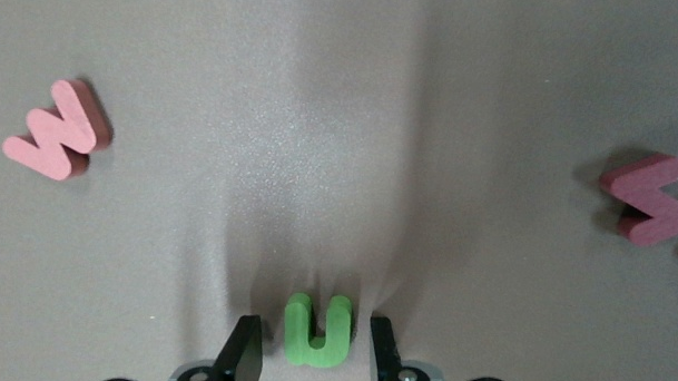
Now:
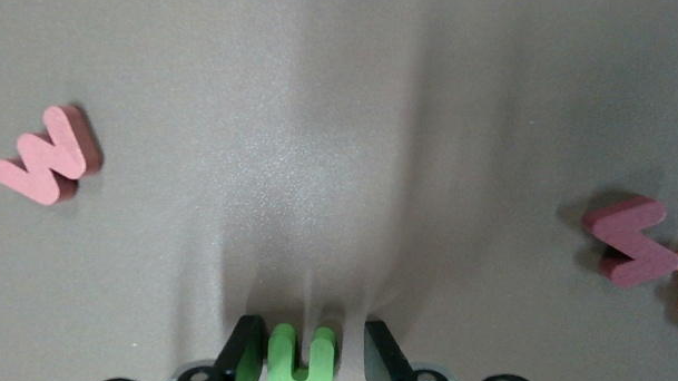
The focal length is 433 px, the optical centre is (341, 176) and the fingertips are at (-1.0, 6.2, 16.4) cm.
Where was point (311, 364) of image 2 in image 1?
[327, 332]
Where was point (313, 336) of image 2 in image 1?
[328, 304]
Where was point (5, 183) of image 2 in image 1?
[16, 159]
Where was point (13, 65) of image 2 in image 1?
[19, 39]
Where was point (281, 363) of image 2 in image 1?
[297, 332]
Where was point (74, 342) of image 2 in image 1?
[93, 316]
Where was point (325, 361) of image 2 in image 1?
[342, 328]
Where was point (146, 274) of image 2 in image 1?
[160, 247]
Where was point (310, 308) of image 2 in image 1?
[324, 276]
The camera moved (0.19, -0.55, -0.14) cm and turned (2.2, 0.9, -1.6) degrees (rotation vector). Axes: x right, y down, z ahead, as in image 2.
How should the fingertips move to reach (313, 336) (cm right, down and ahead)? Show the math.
Match in image 1: (328, 304)
Lens distortion: small
With the camera's turn undone = (328, 304) rotated by (-2.2, -0.9, 1.6) degrees = (317, 322)
Shift in y = 322 - 336 = -14 px
Pixels from centre = 322 - 176 = 146 px
Depth = (focal length · move down - pixels from centre · move ahead) / shift = (433 · (-0.55) - 146 · (-0.14)) / (-14) = (-238.15 - (-20.44)) / (-14) = -217.71 / (-14) = 15.6 cm
Right of the camera = (x - centre x) · depth / focal length = (313 - 341) · 15.6 / 433 = -1.0 cm
Down from the camera = (y - centre y) · depth / focal length = (336 - 176) · 15.6 / 433 = 5.8 cm
From the fingertips = (right, down, depth) - fingertips = (-1.0, 5.8, 15.6) - (-1.0, 6.2, 16.4) = (0.0, -0.4, -0.8) cm
If I closed now, would that point be between the fingertips? yes
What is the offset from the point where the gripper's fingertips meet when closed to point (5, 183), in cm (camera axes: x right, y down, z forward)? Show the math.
Match in image 1: (16, 159)
Lens distortion: small
With the camera's turn undone = (16, 159) rotated by (-2.2, -0.9, 1.6) degrees = (6, 166)
Shift in y = 166 - 183 = -17 px
Pixels from centre = 166 - 176 = -10 px
Depth = (focal length · move down - pixels from centre · move ahead) / shift = (433 · (-0.55) - (-10) · (-0.14)) / (-17) = (-238.15 - 1.4) / (-17) = -239.55 / (-17) = 14.1 cm
Right of the camera ≈ -11.1 cm
Down from the camera ≈ 0.2 cm
From the fingertips = (right, down, depth) - fingertips = (-11.1, 0.2, 14.1) - (-1.0, 6.2, 16.4) = (-10.1, -6.0, -2.3) cm
If I closed now, would that point be between the fingertips? no
